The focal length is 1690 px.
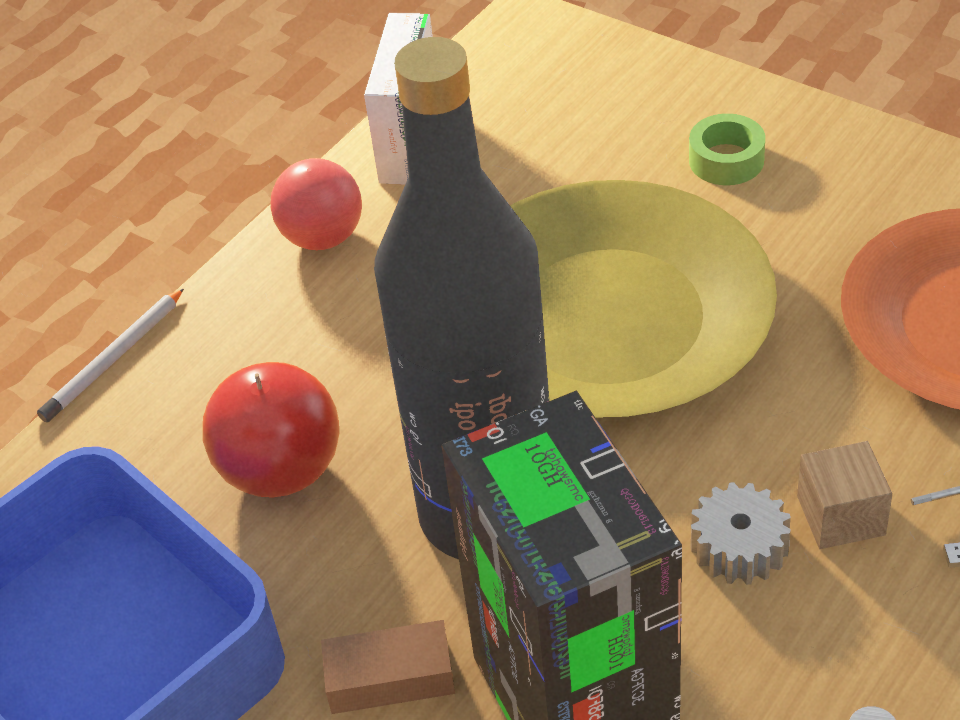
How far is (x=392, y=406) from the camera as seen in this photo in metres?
0.971

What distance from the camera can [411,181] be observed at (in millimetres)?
736

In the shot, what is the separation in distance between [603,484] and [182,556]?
28.7 cm

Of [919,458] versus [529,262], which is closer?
[529,262]

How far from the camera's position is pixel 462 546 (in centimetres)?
76.8

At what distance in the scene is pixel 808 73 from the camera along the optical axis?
2.372 meters

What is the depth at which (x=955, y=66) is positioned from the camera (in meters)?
2.356

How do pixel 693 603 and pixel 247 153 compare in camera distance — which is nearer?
pixel 693 603

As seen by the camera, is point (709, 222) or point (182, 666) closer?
point (182, 666)

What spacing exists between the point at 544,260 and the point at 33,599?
361mm

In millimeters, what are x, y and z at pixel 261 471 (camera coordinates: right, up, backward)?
(-115, -59, -891)

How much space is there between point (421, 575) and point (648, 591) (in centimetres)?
21.9

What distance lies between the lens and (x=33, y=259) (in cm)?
224.1

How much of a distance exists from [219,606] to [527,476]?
0.805 ft

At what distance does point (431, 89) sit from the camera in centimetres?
68.8

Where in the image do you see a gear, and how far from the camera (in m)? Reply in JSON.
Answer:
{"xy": [740, 533], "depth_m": 0.866}

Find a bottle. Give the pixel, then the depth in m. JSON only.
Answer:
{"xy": [454, 284], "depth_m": 0.748}

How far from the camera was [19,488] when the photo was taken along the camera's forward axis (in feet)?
2.880

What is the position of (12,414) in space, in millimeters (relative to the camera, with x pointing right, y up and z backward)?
(-568, -66, -2056)
